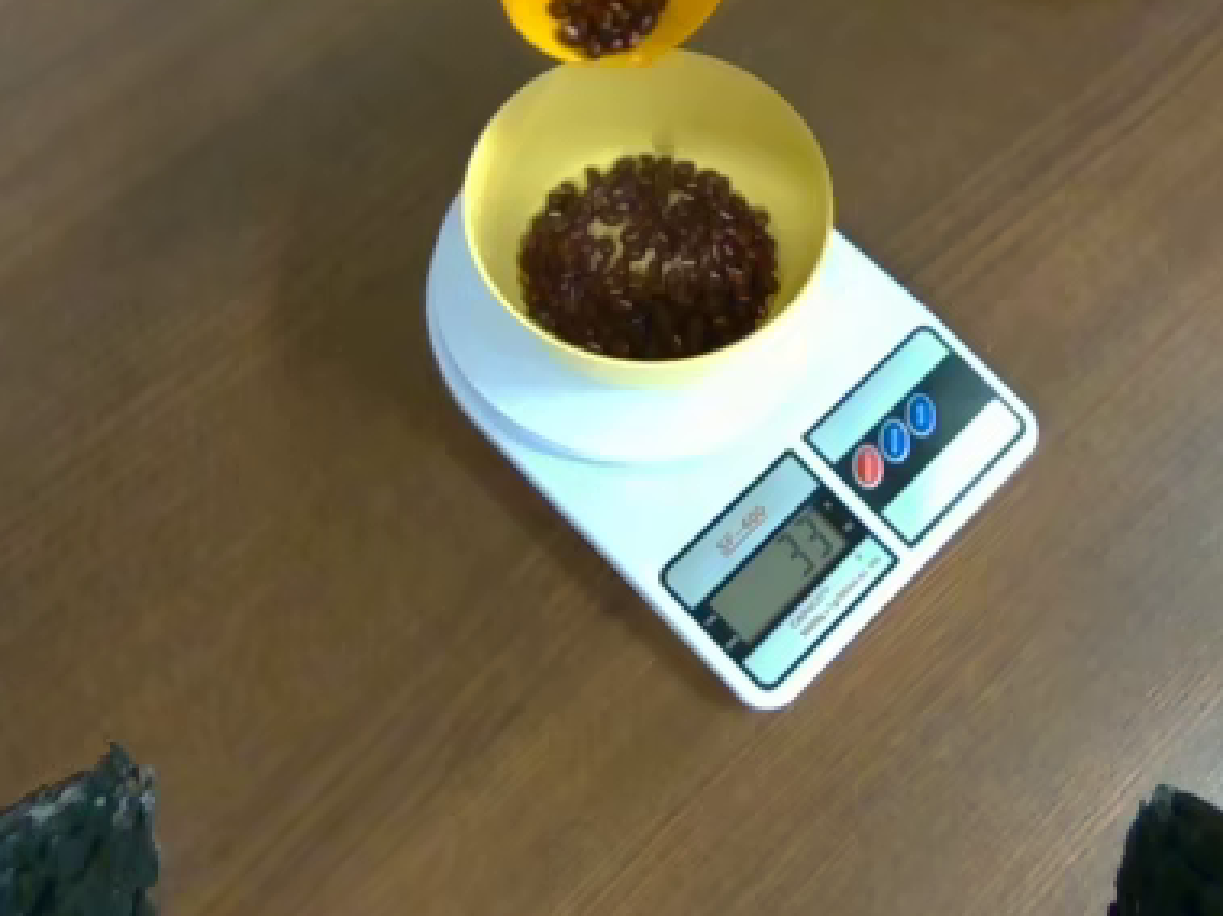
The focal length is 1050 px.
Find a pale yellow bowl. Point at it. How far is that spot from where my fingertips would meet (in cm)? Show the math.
Where the fingertips would meet: at (643, 839), depth ≈ 9.5 cm
Pale yellow bowl: at (685, 108), depth ≈ 37.6 cm
Ahead = object depth - fingertip depth = 37.6 - 9.5 = 28.1 cm
Right of the fingertips ≈ 1.2 cm
Down from the fingertips ≈ -16.3 cm
Straight-line distance = sqrt(ahead^2 + right^2 + down^2) = sqrt(28.1^2 + 1.2^2 + (-16.3)^2) = 32.5 cm
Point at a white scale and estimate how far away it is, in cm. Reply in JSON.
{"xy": [769, 501], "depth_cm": 37.3}
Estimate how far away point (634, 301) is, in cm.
36.9
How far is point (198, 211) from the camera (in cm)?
43.6
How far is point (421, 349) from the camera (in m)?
0.415
